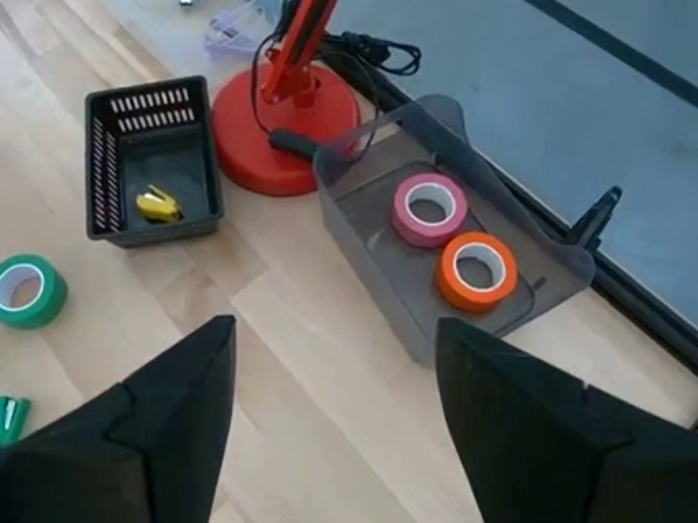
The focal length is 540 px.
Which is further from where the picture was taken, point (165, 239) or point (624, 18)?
point (624, 18)

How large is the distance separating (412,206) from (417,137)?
0.07m

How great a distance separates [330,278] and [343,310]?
0.03 meters

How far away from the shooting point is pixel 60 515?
0.126 feet

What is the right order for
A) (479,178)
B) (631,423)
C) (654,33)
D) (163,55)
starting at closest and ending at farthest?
(631,423), (479,178), (163,55), (654,33)

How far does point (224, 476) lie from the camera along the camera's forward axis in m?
0.40

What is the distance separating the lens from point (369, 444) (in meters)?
0.42

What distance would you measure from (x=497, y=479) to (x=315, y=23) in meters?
0.42

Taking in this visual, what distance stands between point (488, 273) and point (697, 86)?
64.93 inches

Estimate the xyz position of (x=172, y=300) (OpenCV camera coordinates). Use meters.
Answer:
(-0.155, 0.034, 0.453)

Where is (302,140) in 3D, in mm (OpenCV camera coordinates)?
(-42, -105, 460)

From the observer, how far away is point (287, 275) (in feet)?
1.54

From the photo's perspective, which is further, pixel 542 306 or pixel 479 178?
pixel 479 178

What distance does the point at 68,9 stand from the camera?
585mm

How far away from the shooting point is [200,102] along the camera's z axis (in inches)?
19.62

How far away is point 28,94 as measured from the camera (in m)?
0.53

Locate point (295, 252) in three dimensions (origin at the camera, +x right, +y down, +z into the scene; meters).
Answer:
(-0.049, -0.008, 0.479)

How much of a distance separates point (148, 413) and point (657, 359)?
0.48 metres

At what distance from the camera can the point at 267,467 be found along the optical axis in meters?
0.40

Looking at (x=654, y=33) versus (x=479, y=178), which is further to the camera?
(x=654, y=33)

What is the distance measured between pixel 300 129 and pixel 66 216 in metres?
0.23

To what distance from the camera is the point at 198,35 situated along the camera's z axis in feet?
1.88

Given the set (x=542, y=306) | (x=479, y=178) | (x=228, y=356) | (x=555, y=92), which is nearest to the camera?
(x=228, y=356)
